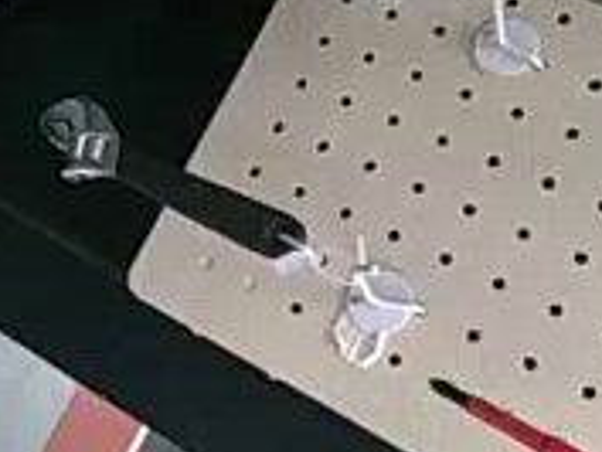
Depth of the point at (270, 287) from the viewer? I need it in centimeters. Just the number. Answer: 40.8
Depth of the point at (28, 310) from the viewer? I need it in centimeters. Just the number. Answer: 48.0
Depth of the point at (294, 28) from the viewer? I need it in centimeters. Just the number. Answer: 43.8
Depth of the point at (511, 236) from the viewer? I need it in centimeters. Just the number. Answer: 38.8
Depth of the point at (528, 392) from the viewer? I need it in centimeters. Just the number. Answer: 37.1
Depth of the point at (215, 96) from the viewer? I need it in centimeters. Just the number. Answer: 46.3
